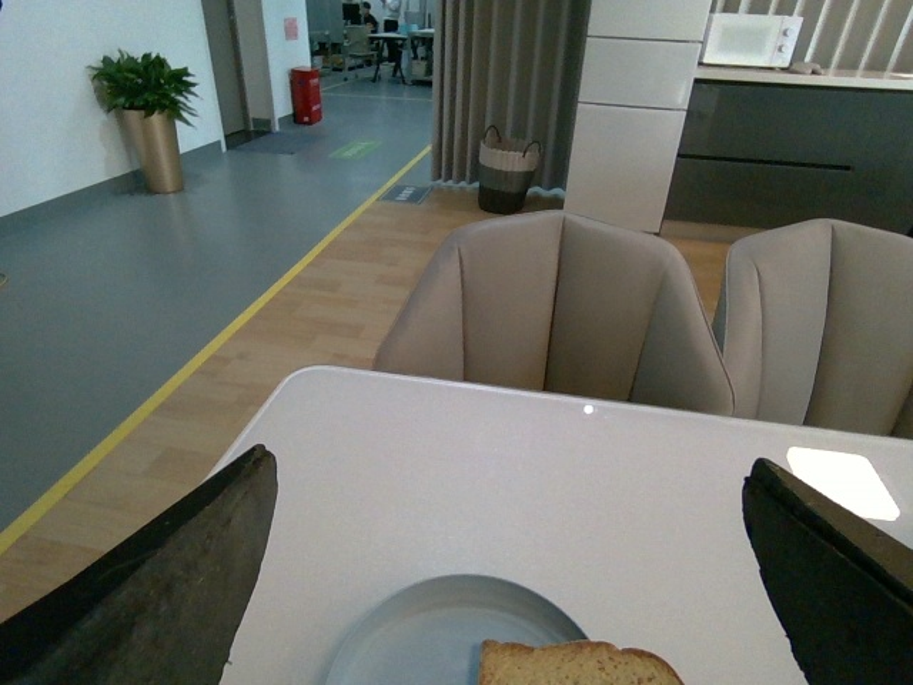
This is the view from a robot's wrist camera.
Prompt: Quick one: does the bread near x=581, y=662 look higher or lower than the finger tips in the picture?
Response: lower

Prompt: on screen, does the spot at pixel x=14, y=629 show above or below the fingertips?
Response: below

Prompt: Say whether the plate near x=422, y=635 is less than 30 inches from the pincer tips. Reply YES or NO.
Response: YES

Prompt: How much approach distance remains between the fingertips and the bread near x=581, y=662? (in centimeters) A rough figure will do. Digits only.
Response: 15

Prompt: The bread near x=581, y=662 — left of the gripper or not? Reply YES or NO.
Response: NO

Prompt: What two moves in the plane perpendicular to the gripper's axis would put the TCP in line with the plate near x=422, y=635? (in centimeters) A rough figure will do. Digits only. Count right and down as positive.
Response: -3, 34

